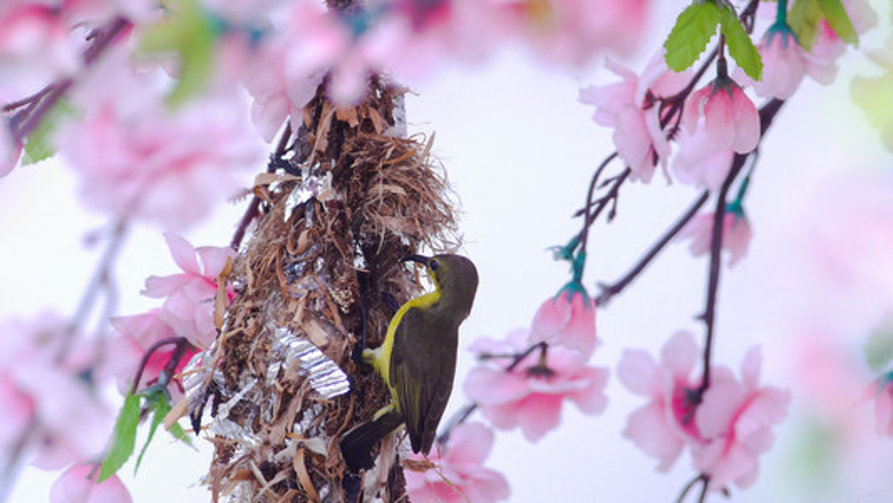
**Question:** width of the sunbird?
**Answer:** ~3.7 cm.

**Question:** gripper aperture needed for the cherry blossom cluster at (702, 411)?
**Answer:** ~7.6 cm.

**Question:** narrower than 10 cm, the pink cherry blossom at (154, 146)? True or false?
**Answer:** True.

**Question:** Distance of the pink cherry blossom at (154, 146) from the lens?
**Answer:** ~49.5 cm.

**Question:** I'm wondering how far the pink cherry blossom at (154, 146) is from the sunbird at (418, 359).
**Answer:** ~13.7 cm.

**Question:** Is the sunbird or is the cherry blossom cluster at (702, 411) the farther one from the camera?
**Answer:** The cherry blossom cluster.

